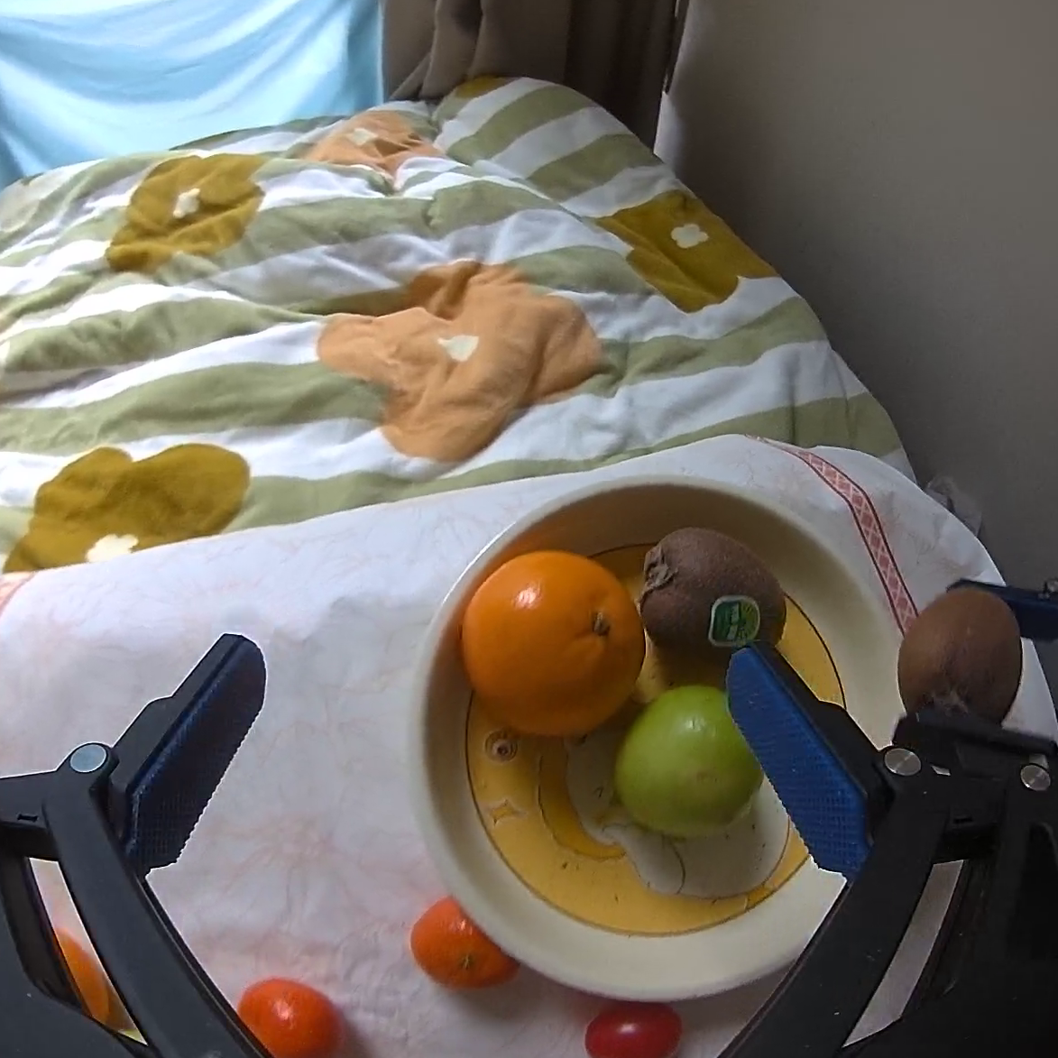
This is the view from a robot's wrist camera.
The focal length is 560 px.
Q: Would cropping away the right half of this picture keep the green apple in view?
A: No.
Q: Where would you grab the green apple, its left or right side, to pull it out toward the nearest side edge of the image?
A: Right.
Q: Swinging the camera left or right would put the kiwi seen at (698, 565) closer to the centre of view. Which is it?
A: Right.
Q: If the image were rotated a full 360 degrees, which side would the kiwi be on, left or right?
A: Right.
